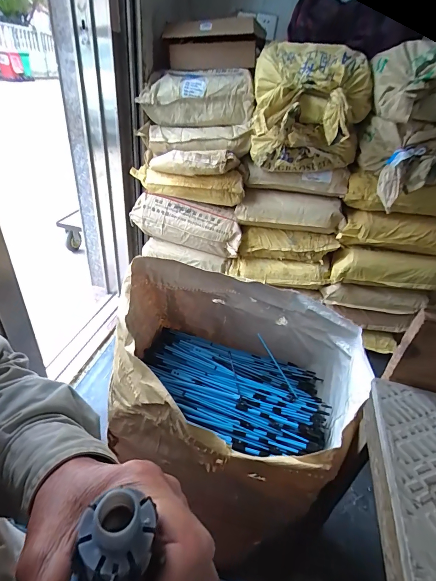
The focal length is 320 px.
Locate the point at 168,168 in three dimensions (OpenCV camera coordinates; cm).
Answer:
(-18.1, -44.9, 117.2)

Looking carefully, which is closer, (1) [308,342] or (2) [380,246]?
(1) [308,342]

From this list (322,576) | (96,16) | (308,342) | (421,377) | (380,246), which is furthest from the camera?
(380,246)

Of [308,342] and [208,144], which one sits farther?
[208,144]

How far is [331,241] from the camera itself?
1228 mm

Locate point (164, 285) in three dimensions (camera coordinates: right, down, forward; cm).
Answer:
(-10.4, -0.9, 62.4)

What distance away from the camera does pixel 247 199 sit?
4.044 feet

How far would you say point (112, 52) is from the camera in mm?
1017

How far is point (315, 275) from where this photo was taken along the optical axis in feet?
4.292

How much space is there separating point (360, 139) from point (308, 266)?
48.8 centimetres

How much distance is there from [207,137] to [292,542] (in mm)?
1231

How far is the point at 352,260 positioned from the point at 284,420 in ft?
2.916

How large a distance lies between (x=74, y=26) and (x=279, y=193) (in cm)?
86.0

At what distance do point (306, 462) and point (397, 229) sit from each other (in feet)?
3.355

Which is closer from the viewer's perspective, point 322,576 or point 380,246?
point 322,576

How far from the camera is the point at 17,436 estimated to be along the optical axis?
22.2 centimetres

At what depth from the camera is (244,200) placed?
4.060 ft

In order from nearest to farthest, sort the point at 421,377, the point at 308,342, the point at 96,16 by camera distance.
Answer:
1. the point at 421,377
2. the point at 308,342
3. the point at 96,16

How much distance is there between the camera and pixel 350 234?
1.172 metres

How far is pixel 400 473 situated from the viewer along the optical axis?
11.06 inches

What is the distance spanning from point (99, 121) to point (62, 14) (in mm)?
302

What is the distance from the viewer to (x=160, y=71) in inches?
45.21

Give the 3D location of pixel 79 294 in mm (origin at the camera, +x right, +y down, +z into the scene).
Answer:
(-870, 24, 2005)
